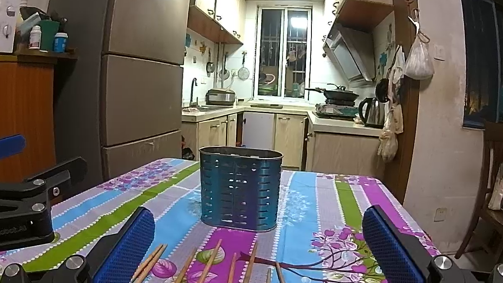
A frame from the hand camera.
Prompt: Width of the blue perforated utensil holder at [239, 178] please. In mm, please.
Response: around 141 mm

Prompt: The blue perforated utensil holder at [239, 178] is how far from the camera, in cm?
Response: around 43.7 cm

